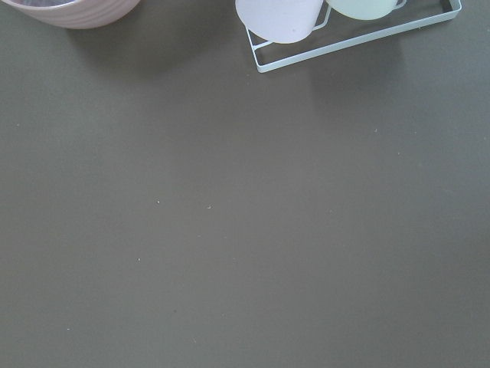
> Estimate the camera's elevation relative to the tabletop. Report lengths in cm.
Roughly 38.3cm.
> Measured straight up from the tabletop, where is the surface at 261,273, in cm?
Roughly 0.0cm.
